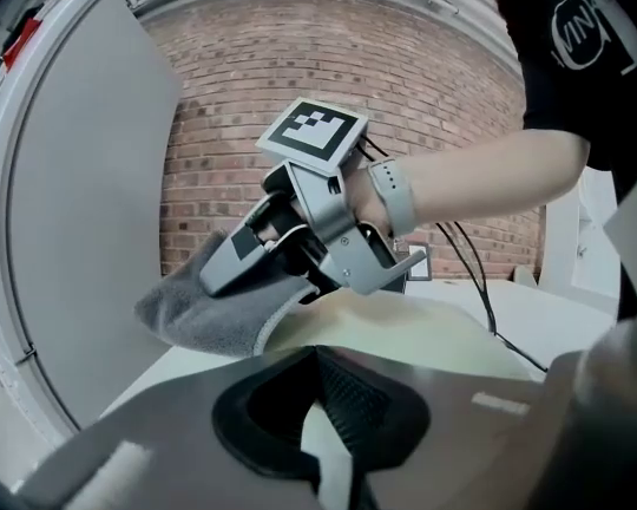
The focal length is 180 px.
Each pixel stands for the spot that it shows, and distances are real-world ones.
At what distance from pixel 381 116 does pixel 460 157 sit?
0.70 meters

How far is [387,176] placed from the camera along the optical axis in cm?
12.8

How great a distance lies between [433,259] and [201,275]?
0.83m

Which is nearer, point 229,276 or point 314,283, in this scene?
point 229,276

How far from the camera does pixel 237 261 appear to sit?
0.429 ft

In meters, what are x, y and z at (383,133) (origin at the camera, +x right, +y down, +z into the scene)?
(0.262, -0.487, 0.616)

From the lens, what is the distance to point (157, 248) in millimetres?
516

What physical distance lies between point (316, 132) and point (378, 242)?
0.10 meters

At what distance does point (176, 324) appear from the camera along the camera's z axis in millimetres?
139

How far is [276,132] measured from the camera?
0.389ft

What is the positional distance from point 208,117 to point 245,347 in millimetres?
843

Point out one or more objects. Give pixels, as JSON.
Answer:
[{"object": "black cable", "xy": [474, 279]}]

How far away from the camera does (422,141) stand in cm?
63.2

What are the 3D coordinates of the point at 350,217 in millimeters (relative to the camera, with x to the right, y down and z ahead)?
(22, -26, 120)

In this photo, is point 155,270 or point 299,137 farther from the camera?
point 155,270

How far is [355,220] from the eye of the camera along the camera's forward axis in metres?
0.14

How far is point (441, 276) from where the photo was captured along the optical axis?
2.346ft

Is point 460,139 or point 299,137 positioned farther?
point 460,139
